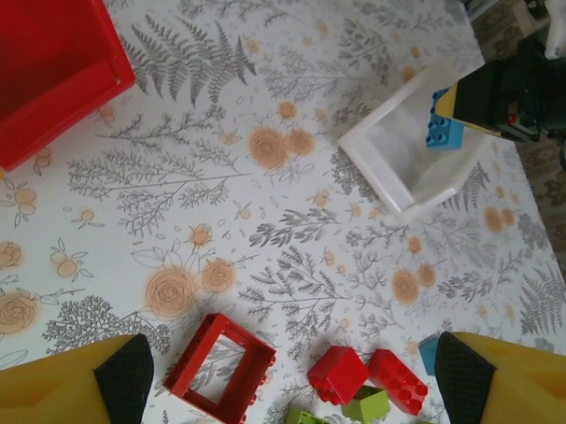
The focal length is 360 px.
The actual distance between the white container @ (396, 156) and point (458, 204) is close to 119 mm.
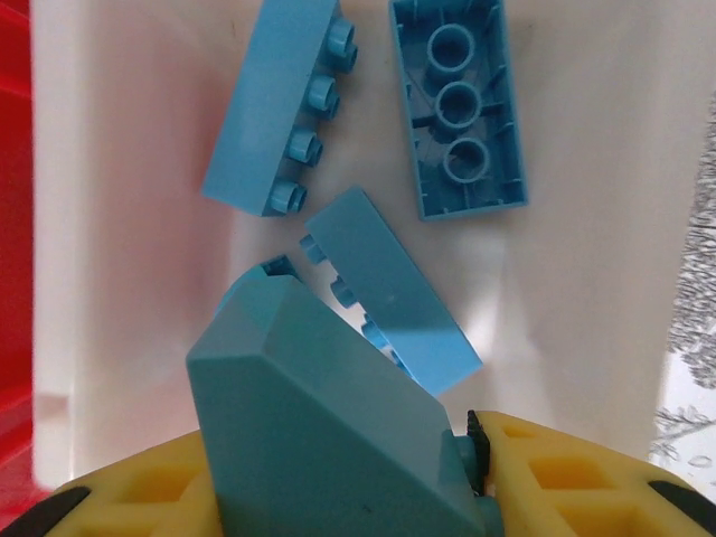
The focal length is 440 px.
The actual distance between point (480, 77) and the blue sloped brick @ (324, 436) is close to 116 mm.
